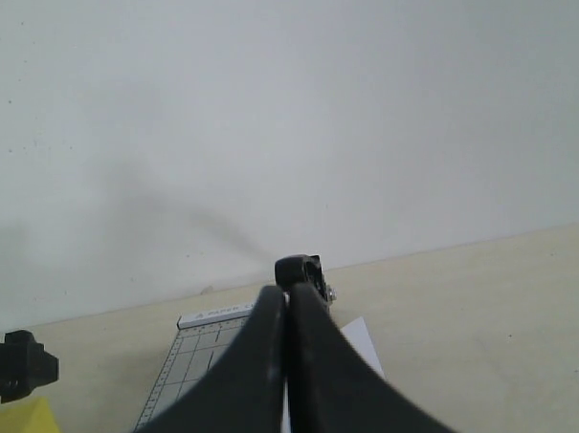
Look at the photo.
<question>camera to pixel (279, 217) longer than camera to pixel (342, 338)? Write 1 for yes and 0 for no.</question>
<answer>1</answer>
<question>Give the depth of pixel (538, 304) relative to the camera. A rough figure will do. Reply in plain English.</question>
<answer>About 21 inches.</answer>
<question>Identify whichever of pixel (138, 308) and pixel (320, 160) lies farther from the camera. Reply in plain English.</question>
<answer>Looks like pixel (138, 308).</answer>
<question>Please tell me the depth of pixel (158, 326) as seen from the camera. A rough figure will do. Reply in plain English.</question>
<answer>Close to 27 inches.</answer>
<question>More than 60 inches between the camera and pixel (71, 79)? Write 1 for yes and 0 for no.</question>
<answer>0</answer>
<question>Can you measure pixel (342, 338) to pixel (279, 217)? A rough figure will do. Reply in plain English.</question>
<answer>Best guess: 24 inches.</answer>
